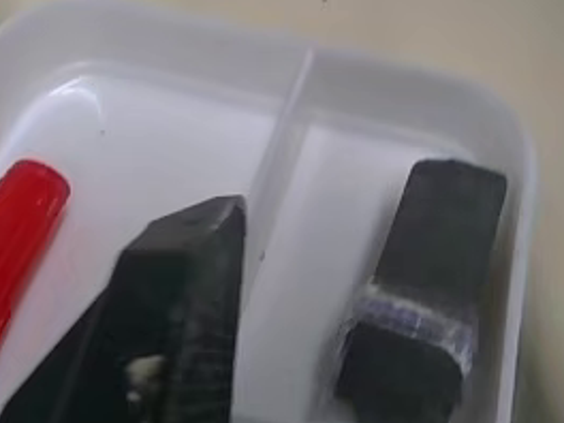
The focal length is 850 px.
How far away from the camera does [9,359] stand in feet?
0.406

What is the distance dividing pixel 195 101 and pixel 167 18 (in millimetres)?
15

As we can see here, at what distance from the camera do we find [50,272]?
0.131 m

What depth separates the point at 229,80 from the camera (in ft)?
0.481

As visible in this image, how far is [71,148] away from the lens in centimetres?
14.2

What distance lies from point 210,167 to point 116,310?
0.056 meters

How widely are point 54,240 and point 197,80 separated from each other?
3.7cm

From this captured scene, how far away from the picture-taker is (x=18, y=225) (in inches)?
5.04

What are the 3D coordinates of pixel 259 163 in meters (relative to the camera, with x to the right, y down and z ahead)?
(-0.003, -0.008, 0.138)

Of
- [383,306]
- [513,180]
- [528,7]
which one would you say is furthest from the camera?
[528,7]

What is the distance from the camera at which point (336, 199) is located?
0.137 metres

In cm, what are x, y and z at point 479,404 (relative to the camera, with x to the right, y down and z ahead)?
(2.7, 2.7, 11.7)

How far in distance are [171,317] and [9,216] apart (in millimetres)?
55

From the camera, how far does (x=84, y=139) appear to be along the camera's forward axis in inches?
5.63

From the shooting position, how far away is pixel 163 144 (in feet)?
0.467

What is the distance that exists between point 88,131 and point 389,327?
0.065 metres

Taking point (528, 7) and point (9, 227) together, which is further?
point (528, 7)

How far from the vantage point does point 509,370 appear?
4.54 inches

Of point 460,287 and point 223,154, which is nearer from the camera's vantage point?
point 460,287

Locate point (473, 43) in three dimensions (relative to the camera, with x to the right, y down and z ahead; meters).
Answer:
(0.036, -0.032, 0.156)

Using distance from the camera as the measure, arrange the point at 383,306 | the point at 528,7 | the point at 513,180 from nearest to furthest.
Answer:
1. the point at 383,306
2. the point at 513,180
3. the point at 528,7

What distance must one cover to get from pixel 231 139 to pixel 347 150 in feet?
0.064

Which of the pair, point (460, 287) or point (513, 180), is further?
point (513, 180)
